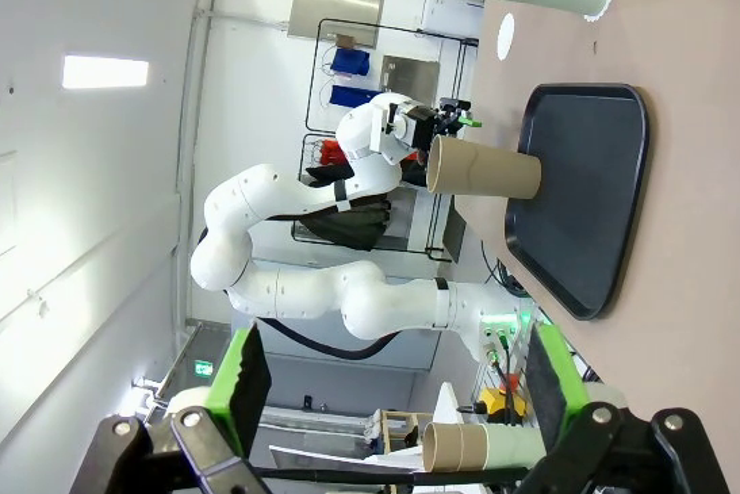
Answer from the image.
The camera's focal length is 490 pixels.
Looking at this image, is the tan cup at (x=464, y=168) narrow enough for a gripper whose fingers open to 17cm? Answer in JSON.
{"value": true}

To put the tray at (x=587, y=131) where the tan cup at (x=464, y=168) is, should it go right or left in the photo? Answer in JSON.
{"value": "left"}

